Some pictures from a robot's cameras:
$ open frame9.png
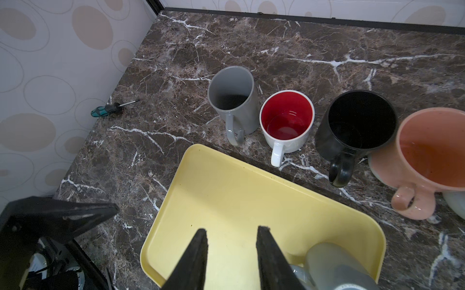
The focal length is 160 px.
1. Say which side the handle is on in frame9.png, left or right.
Right.
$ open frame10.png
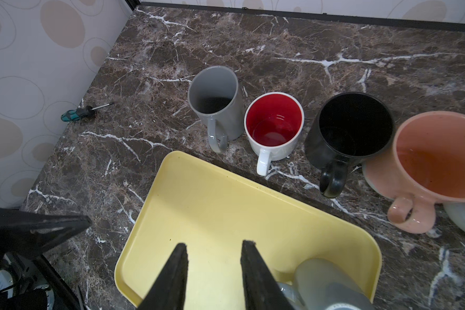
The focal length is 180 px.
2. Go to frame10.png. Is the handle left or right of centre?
Right.
